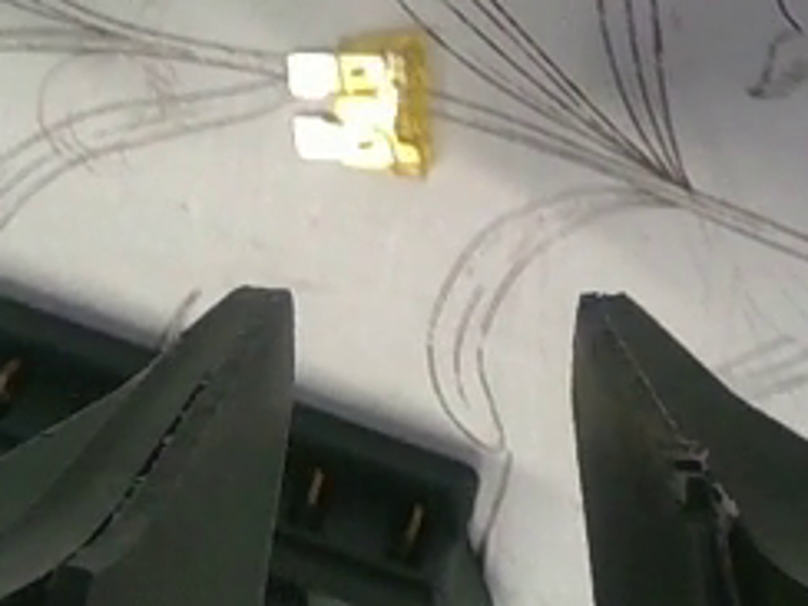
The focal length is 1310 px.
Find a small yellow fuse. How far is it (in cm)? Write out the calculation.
Location: (362, 91)
Endpoints: (359, 41), (359, 167)
Span in the image = 167 - 41 = 126 px
Physical span ≈ 1.8 cm
Depth = focal length · physical span / span in the image = 1310 · 1.8 / 126 = 18.7 cm
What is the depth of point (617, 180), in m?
0.179
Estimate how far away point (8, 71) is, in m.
0.183
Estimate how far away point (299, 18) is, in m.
0.175
